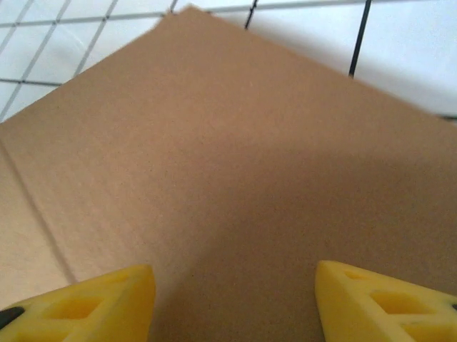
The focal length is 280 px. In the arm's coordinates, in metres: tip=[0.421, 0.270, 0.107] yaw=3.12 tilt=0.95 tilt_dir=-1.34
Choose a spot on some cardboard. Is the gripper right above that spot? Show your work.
Cardboard: at (208, 156)
Where the gripper would land: (248, 281)
Error right in the image ≈ -0.018 m
Error up in the image ≈ 0.059 m
Image right, in the arm's axes = (cos(yaw), sin(yaw)) = (cos(3.12), sin(3.12)) = (-1.000, 0.022)
Image up, in the arm's axes = (-sin(yaw), cos(yaw)) = (-0.022, -1.000)
Move = error right * image right + error up * image up = -0.018 * (-1.000, 0.022) + 0.059 * (-0.022, -1.000) = (0.017, -0.059) m
Target = tip + move = (0.421, 0.270) + (0.017, -0.059) = (0.438, 0.211) m
Length of the move = sqrt(0.017^2 + (-0.059)^2) = 0.061 m
Lined up (within 0.02 m)? 0.061 >= 0.02, so no
